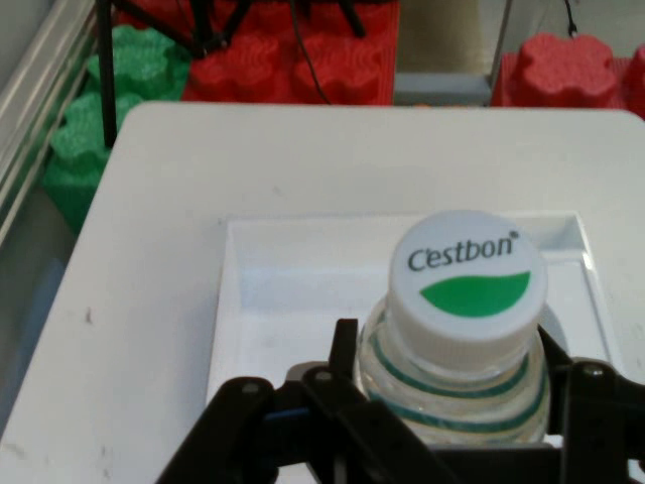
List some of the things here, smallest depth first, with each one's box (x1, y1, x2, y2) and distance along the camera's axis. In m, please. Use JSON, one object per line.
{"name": "white tray", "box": [208, 213, 624, 400], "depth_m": 0.582}
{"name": "red plastic block", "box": [492, 33, 645, 117], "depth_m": 0.808}
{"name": "red plastic block", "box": [137, 0, 399, 105], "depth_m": 0.856}
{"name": "black tripod", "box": [96, 0, 366, 147], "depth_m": 0.857}
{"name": "green plastic block", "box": [41, 26, 190, 233], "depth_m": 0.862}

